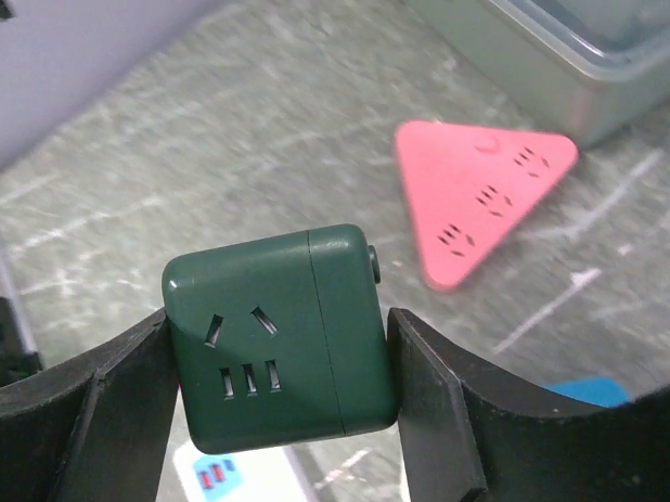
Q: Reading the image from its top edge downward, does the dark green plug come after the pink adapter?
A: yes
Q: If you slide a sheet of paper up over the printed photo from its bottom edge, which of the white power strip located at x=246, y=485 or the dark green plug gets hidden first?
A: the white power strip
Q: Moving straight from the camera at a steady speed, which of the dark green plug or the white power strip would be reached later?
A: the white power strip
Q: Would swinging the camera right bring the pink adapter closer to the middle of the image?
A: yes
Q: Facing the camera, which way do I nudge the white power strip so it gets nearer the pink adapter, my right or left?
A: left
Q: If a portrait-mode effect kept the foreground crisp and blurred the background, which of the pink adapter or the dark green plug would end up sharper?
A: the dark green plug
